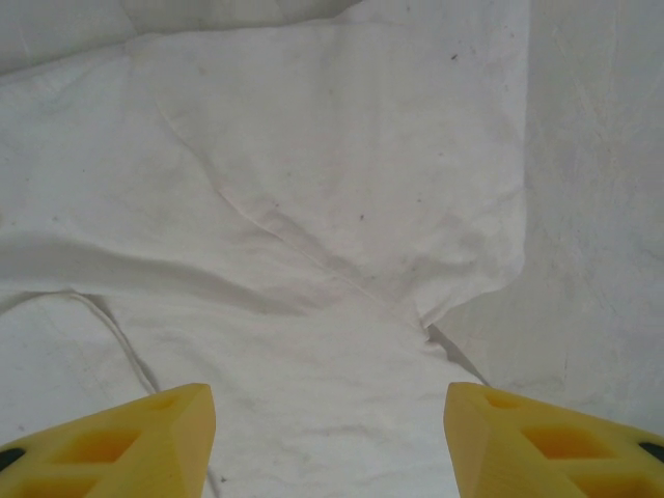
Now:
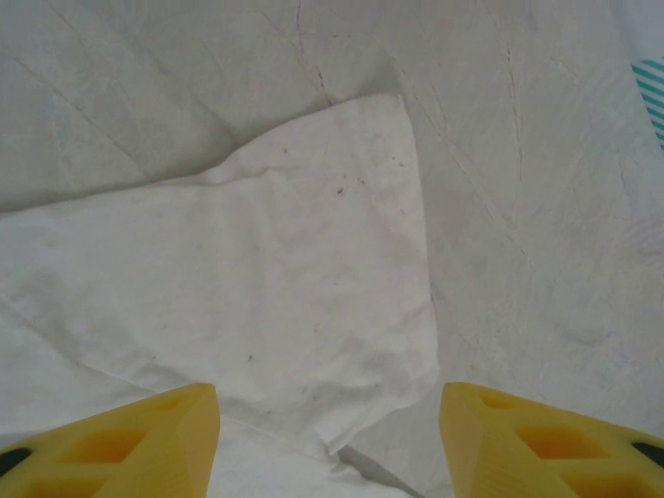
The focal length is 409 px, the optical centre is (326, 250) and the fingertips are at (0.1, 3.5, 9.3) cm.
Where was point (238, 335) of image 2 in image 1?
[352, 193]
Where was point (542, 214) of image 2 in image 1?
[630, 113]
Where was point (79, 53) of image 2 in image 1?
out of view
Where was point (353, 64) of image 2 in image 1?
out of view
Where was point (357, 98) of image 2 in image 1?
out of view
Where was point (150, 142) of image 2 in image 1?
out of view
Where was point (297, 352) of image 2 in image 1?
[402, 219]
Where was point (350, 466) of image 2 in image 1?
[439, 344]
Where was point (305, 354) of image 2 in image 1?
[409, 222]
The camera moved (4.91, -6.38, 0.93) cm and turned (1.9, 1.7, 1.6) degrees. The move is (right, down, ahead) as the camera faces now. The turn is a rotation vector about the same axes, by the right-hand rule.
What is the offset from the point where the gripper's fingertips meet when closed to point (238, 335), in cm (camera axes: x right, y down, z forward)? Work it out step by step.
Same point in image 1: (352, 193)
Lens distortion: small
Corrected for the turn = (352, 193) rotated by (-1.9, -1.7, -1.6) degrees = (338, 206)
Shift in y = 206 - 335 = -129 px
Pixels from centre = 206 - 250 = -44 px
Depth = (focal length × move down - pixels from centre × move ahead) / shift = (409 × (-6.38) - (-44) × 0.93) / (-129) = (-2609.42 - (-40.92)) / (-129) = -2568.5 / (-129) = 19.9 cm
Right of the camera = (x - centre x) × depth / focal length = (238 - 326) × 19.9 / 409 = -4.3 cm
Down from the camera = (y - centre y) × depth / focal length = (335 - 250) × 19.9 / 409 = 4.1 cm
From the fingertips = (right, down, depth) - fingertips = (-4.3, 4.1, 19.9) - (0.1, 3.5, 9.3) = (-4.4, 0.6, 10.6) cm
Would closing now pinch that exact spot? no
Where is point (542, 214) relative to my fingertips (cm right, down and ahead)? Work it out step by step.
Same point in image 1: (630, 113)
Lens distortion: small
Corrected for the turn = (630, 113) rotated by (-1.9, -1.7, -1.6) degrees = (605, 123)
Shift in y = 123 - 214 = -91 px
Pixels from centre = 123 - 250 = -127 px
Depth = (focal length × move down - pixels from centre × move ahead) / shift = (409 × (-6.38) - (-127) × 0.93) / (-91) = (-2609.42 - (-118.11)) / (-91) = -2491.31 / (-91) = 27.4 cm
Right of the camera = (x - centre x) × depth / focal length = (542 - 326) × 27.4 / 409 = 14.5 cm
Down from the camera = (y - centre y) × depth / focal length = (214 - 250) × 27.4 / 409 = -2.4 cm
From the fingertips = (right, down, depth) - fingertips = (14.5, -2.4, 27.4) - (0.1, 3.5, 9.3) = (14.4, -5.9, 18.1) cm
Would closing now pinch that exact spot? no
